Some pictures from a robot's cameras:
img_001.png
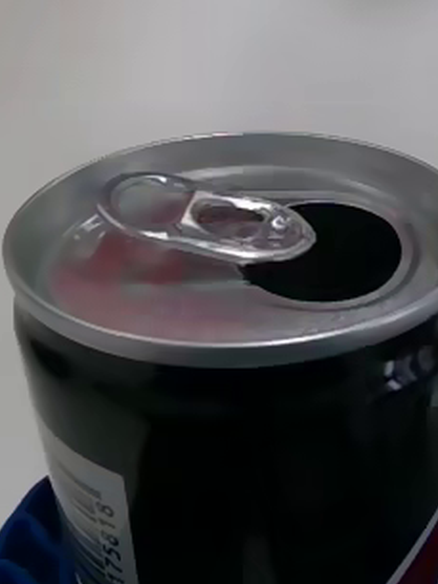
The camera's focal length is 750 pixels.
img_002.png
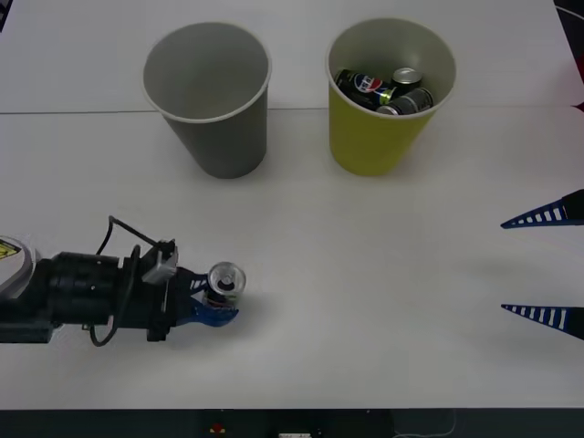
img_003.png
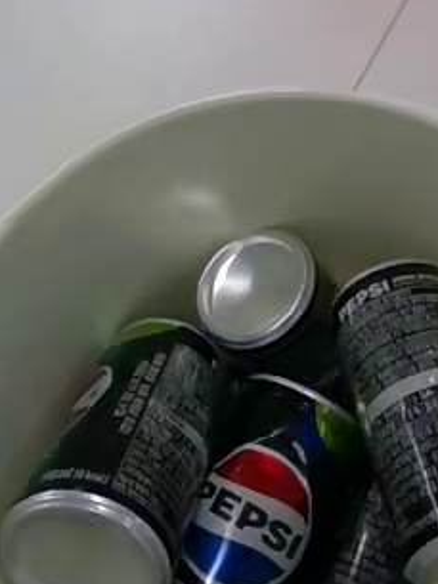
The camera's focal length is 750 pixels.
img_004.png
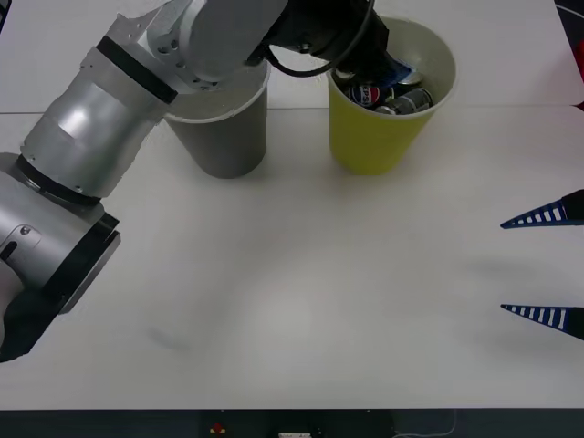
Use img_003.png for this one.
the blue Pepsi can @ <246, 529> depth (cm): 25.8
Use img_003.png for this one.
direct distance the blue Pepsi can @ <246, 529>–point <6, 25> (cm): 48.2
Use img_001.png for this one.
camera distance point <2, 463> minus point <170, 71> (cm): -13.9
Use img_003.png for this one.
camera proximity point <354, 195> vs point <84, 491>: point <84, 491>
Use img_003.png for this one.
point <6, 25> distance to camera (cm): 59.7
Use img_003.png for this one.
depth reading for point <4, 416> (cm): 26.1
